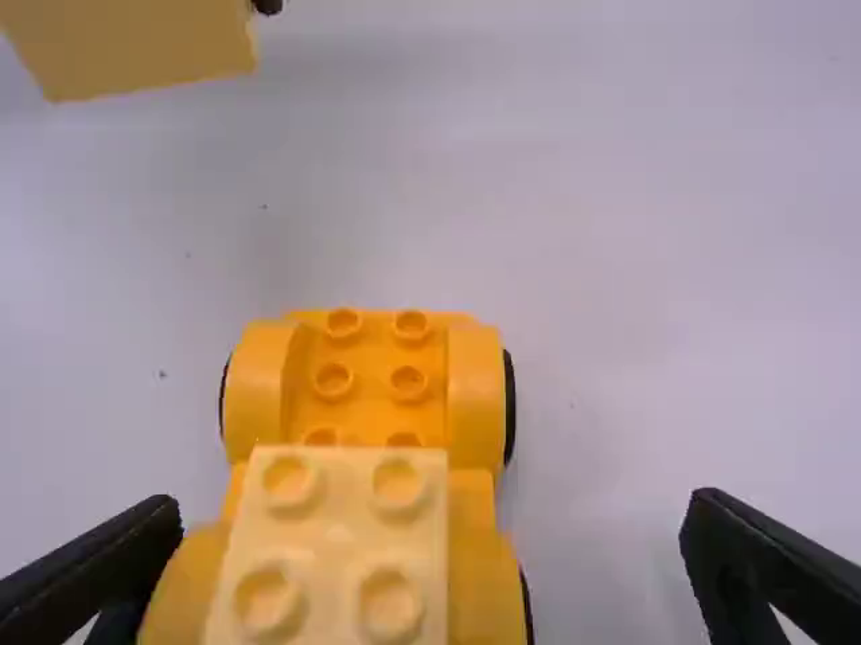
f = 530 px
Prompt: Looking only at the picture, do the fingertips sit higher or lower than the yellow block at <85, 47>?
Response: The fingertips are lower in the picture.

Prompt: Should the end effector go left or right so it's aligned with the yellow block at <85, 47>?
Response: Left, as far as I can tell.

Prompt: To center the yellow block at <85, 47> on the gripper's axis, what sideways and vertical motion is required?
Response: It's 0.049 m to the left and 0.076 m up in the gripper's frame.

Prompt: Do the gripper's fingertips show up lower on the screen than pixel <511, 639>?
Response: No.

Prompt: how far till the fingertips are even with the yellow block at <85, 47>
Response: That'd be 0.012 m.

